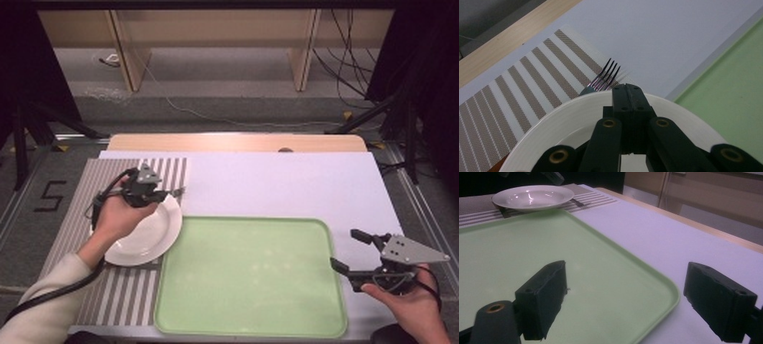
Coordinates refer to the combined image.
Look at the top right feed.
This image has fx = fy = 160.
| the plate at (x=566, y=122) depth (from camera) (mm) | 166 |
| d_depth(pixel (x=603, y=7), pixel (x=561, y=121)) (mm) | 128 |
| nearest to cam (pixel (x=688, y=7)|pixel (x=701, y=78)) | pixel (x=701, y=78) |
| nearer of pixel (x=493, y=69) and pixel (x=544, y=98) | pixel (x=544, y=98) |
